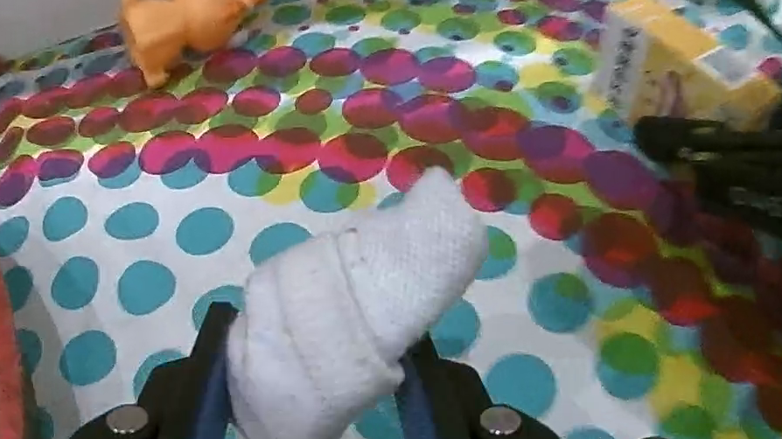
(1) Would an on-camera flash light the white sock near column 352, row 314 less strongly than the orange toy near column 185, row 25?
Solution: no
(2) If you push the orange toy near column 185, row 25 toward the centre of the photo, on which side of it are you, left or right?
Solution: left
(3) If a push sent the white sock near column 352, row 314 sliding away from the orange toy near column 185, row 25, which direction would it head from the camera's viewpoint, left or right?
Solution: right
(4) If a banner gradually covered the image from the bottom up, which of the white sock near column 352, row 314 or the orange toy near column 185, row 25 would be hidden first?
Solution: the white sock
